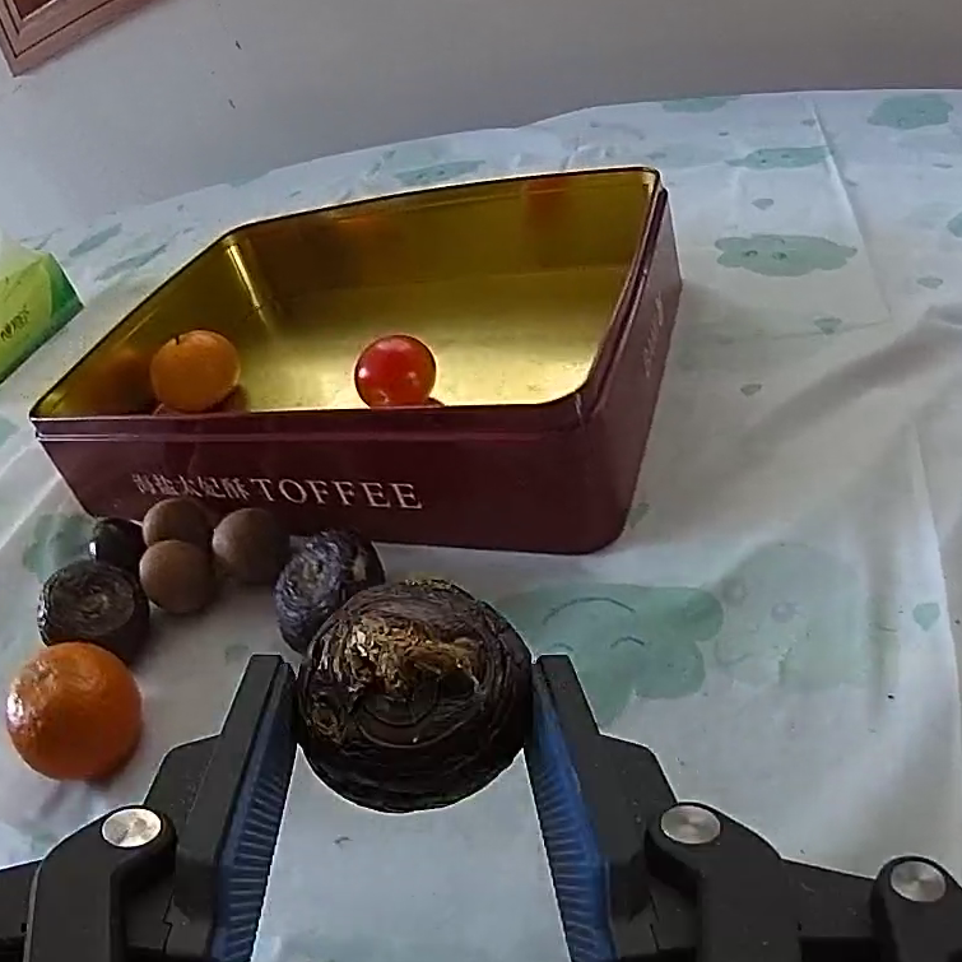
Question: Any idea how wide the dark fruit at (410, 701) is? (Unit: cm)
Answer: 3.4 cm, roughly.

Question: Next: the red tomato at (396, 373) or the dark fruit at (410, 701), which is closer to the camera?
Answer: The dark fruit is the nearer one.

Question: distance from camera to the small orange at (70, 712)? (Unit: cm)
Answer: The depth is 19.4 cm.

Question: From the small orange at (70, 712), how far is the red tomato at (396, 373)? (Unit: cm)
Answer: roughly 16.4 cm

